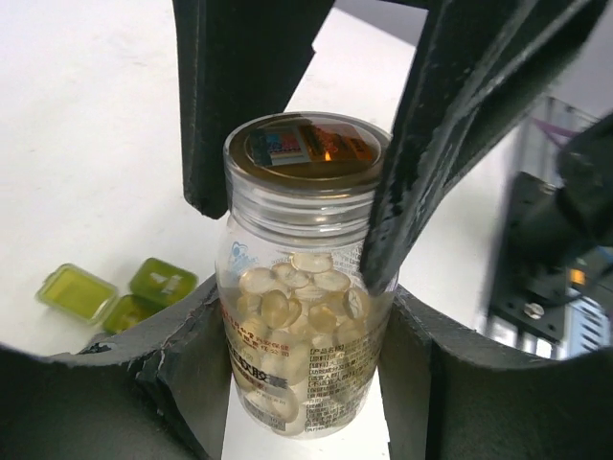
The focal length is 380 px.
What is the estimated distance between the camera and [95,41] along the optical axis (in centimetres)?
40.5

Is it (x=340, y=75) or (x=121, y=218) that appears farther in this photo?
(x=340, y=75)

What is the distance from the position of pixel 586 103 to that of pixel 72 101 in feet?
2.201

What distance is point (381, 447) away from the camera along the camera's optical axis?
254mm

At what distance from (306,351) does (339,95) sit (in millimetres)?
405

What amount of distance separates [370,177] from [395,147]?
0.038 feet

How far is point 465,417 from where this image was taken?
0.058 meters

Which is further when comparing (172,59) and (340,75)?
(340,75)

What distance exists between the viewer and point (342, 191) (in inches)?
2.80

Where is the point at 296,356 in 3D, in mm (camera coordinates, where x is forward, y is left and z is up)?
(95, 3, -31)

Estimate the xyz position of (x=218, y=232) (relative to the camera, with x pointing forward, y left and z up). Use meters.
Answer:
(0.315, 0.074, 0.001)

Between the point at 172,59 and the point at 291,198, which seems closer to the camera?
the point at 291,198

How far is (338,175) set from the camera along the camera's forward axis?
7.3cm

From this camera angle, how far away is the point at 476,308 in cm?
33.2

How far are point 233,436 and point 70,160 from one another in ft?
0.856

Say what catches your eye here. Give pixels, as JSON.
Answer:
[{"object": "clear plastic bottle", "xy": [306, 240]}]

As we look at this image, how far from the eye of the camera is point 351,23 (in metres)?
0.542

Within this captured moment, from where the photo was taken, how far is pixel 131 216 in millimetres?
305
